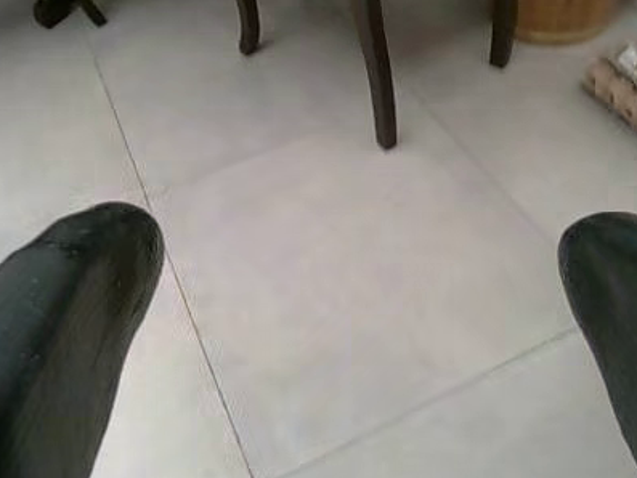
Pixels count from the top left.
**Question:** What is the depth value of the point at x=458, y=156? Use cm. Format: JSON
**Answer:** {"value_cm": 107.1}

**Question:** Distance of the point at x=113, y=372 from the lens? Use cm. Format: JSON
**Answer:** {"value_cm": 9.0}

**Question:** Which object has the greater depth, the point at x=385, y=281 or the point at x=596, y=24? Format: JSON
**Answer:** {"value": "point at x=596, y=24"}

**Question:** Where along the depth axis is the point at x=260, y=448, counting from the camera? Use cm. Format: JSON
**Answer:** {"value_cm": 84.4}

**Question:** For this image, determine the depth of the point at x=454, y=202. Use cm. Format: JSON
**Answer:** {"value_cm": 102.0}

